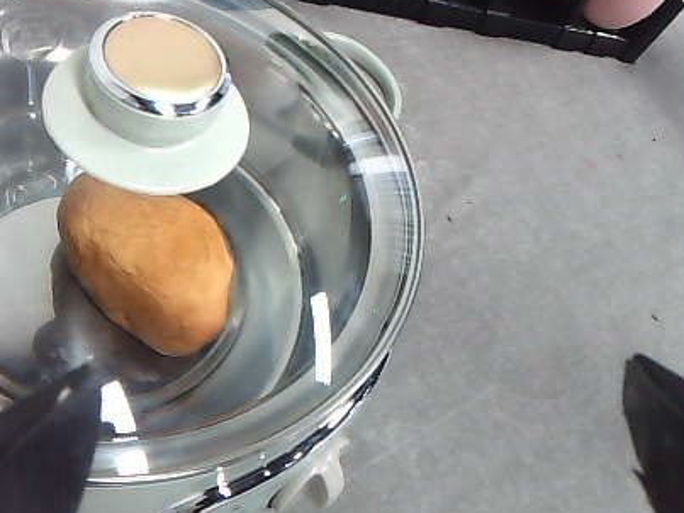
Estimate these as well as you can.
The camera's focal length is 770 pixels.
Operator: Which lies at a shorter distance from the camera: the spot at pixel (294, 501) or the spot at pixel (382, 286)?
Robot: The spot at pixel (382, 286)
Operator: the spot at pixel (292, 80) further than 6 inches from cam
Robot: Yes
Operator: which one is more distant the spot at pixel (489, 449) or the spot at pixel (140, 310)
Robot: The spot at pixel (489, 449)
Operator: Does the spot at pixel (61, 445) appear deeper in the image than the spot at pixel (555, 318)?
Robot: No
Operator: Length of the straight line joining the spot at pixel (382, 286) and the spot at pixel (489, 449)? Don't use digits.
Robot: Seven inches
